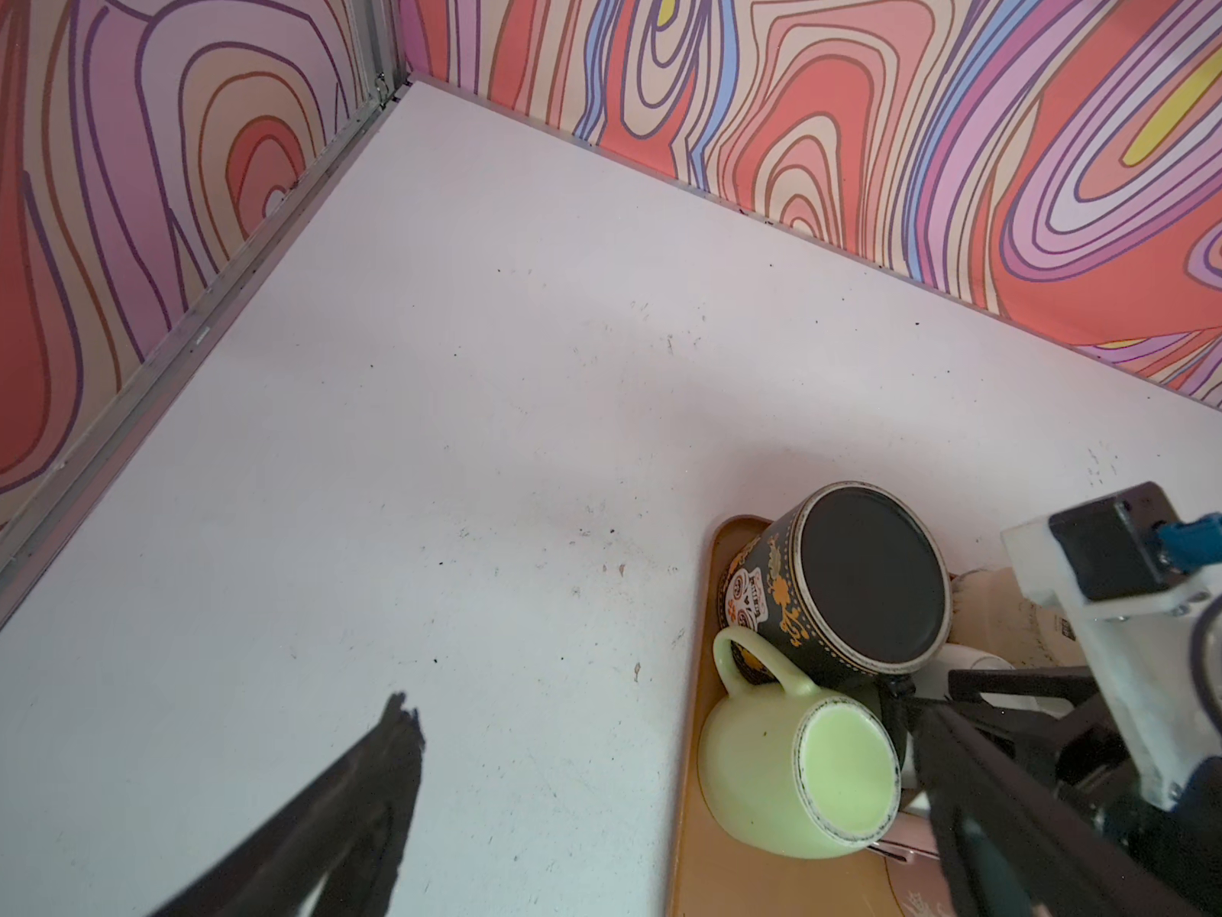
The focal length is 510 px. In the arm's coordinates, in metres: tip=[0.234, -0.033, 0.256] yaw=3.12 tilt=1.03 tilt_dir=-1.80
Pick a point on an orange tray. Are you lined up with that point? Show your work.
Orange tray: pixel (732, 880)
Where the gripper would land if lowered straight down: (531, 760)
Gap right in the image ≈ 0.121 m
Gap up in the image ≈ -0.057 m
Image right, in the arm's axes = (cos(yaw), sin(yaw)) = (cos(3.12), sin(3.12)) = (-1.000, 0.022)
Image up, in the arm's axes = (-sin(yaw), cos(yaw)) = (-0.022, -1.000)
Move = gap right × image right + gap up × image up = 0.121 × (-1.000, 0.022) + (-0.057) × (-0.022, -1.000) = (-0.120, 0.060) m
New position = tip + move = (0.234, -0.033) + (-0.120, 0.060) = (0.114, 0.027) m
Length of the move = √((-0.120)² + 0.060²) = 0.134 m
Lined up (within 0.02 m)? 0.134 ≥ 0.02, so no
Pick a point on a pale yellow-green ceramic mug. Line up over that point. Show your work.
Pale yellow-green ceramic mug: pixel (798, 762)
Where the gripper would land if lowered straight down: (531, 760)
Gap right in the image ≈ 0.110 m
Gap up in the image ≈ -0.002 m
Image right, in the arm's axes = (cos(yaw), sin(yaw)) = (cos(3.12), sin(3.12)) = (-1.000, 0.022)
Image up, in the arm's axes = (-sin(yaw), cos(yaw)) = (-0.022, -1.000)
Move = gap right × image right + gap up × image up = 0.110 × (-1.000, 0.022) + (-0.002) × (-0.022, -1.000) = (-0.110, 0.004) m
New position = tip + move = (0.234, -0.033) + (-0.110, 0.004) = (0.124, -0.029) m
Length of the move = √((-0.110)² + 0.004²) = 0.110 m
Lined up before the move (within 0.02 m)? 0.110 ≥ 0.02, so no
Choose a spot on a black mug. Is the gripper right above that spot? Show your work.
Black mug: pixel (839, 581)
Where the gripper would land if lowered straight down: (531, 760)
Gap right in the image ≈ 0.144 m
Gap up in the image ≈ 0.079 m
Image right, in the arm's axes = (cos(yaw), sin(yaw)) = (cos(3.12), sin(3.12)) = (-1.000, 0.022)
Image up, in the arm's axes = (-sin(yaw), cos(yaw)) = (-0.022, -1.000)
Move = gap right × image right + gap up × image up = 0.144 × (-1.000, 0.022) + 0.079 × (-0.022, -1.000) = (-0.146, -0.076) m
New position = tip + move = (0.234, -0.033) + (-0.146, -0.076) = (0.088, -0.109) m
Length of the move = √((-0.146)² + (-0.076)²) = 0.165 m
Lined up (within 0.02 m)? 0.165 ≥ 0.02, so no
